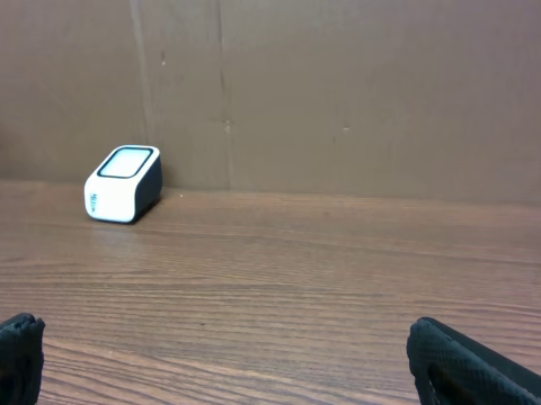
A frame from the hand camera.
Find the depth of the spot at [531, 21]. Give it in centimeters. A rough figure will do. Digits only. 50
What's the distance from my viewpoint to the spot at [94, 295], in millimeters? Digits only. 390
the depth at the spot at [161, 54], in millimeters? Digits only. 579
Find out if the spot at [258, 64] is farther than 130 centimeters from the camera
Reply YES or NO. NO.
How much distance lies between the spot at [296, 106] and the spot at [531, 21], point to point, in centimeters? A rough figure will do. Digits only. 31
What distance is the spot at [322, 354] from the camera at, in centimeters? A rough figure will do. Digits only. 32
